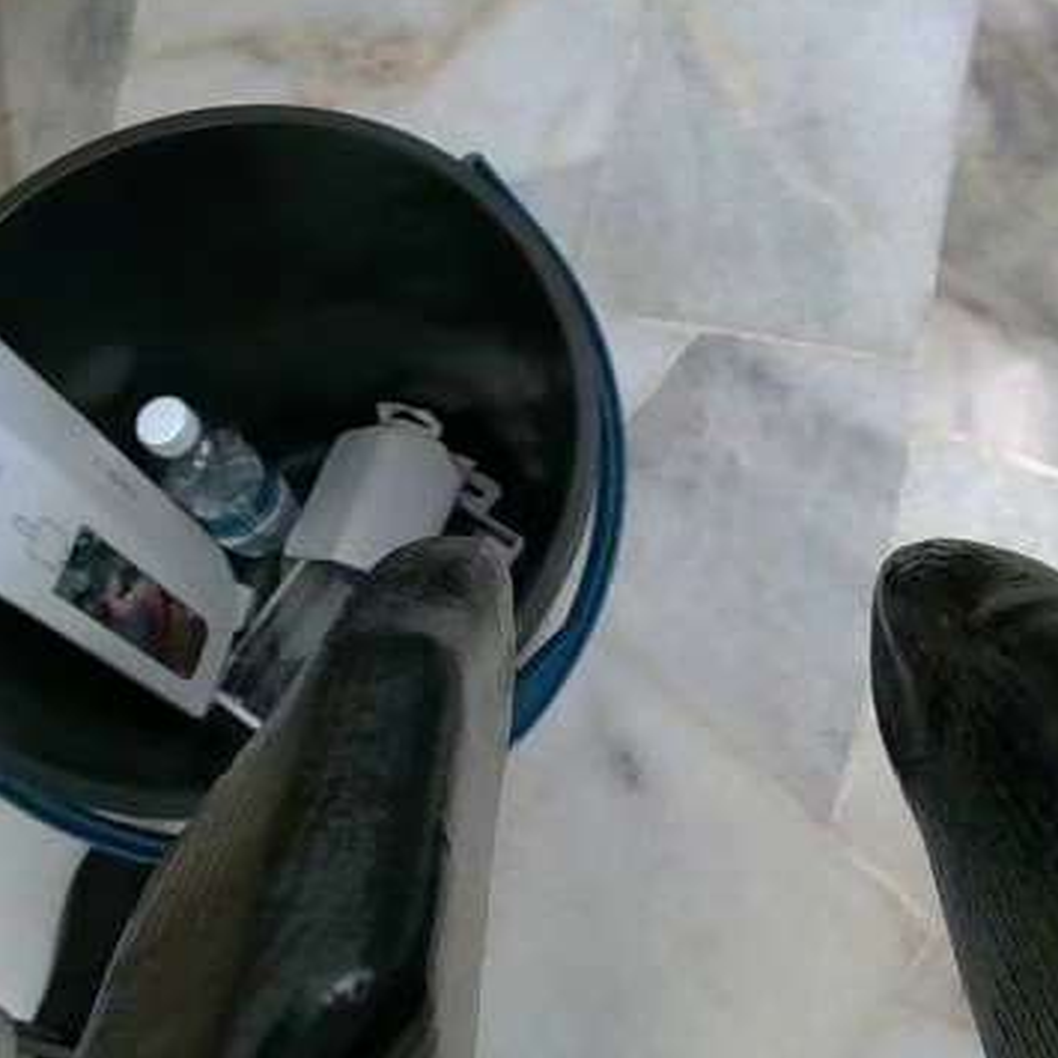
Query: Edge to edge, how wide is the small bottle at column 216, row 475? (in mm)
Result: 51 millimeters
Query: please estimate depth for the small bottle at column 216, row 475
(in mm)
Result: 665 millimeters
Query: At what distance from the camera does the white cap at column 165, row 424 appear? (in mm)
Result: 627 millimeters
